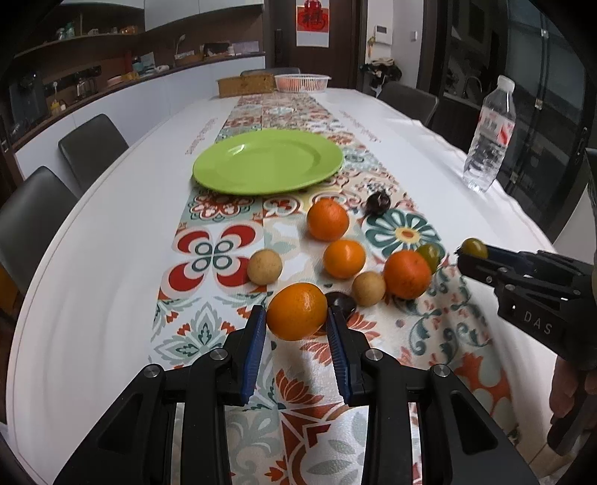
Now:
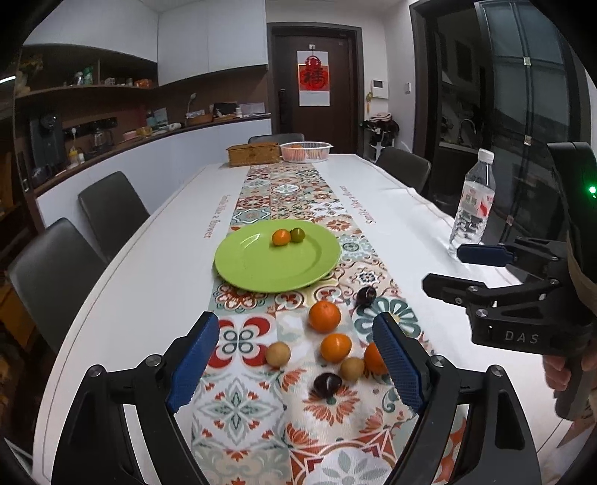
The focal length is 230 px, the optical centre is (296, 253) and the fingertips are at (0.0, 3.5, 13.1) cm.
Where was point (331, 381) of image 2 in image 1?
[340, 305]
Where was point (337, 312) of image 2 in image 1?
[344, 214]
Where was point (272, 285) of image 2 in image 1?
[260, 187]
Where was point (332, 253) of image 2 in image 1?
[333, 158]
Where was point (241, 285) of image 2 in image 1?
[222, 189]
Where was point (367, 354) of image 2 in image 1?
[389, 270]
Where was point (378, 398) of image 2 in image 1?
[404, 333]
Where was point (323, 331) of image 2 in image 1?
[326, 239]
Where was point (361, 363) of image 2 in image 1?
[381, 281]
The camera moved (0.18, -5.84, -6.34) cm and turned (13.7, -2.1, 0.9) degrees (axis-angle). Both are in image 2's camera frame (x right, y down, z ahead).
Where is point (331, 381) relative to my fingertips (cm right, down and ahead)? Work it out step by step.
Same point in image 1: (340, 305)
Lens distortion: too large to triangulate
Depth by eye ~ 19.9 cm
Right of the camera ~ 3.5 cm
Down from the camera ~ 12.6 cm
Offset = (right, down, depth) - fingertips = (3.5, 12.6, 19.9) - (0.0, 3.5, 13.1) = (3.5, 9.1, 6.8) cm
Would closing now pinch that exact spot? no
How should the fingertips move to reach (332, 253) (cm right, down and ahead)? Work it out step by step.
Same point in image 1: (333, 158)
Lens distortion: too large to triangulate
Depth by eye ~ 38.2 cm
Right of the camera ~ 6.1 cm
Down from the camera ~ 0.1 cm
Offset = (right, down, depth) - fingertips = (6.1, 0.1, 38.2) - (0.0, 3.5, 13.1) = (6.1, -3.4, 25.1) cm
Would closing now pinch that exact spot? no
